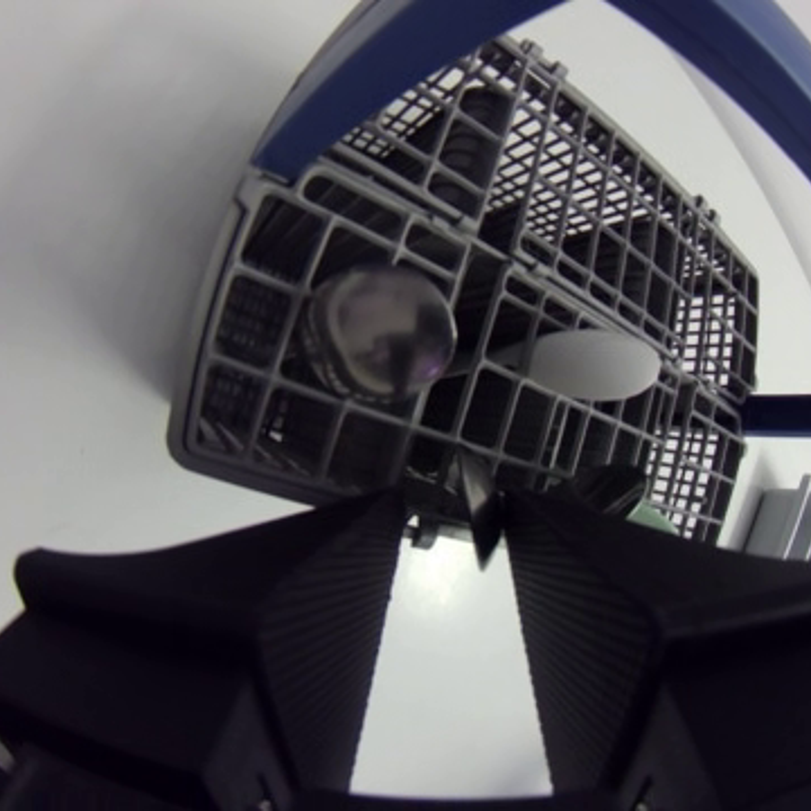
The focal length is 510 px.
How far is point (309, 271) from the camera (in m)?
0.103
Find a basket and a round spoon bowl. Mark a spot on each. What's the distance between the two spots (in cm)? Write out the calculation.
Basket: pixel (498, 248), depth ≈ 13.3 cm
Round spoon bowl: pixel (386, 334), depth ≈ 9.9 cm
Gap across the image ≈ 3.6 cm
Depth gap = 13.3 - 9.9 = 3.4 cm
Straight-line distance = sqrt(gap across the image^2 + depth gap^2) = sqrt(3.6^2 + 3.4^2) = 5.0 cm
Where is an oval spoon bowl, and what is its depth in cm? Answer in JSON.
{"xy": [593, 359], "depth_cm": 12.4}
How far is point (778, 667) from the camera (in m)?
0.036
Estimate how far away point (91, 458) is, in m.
0.172
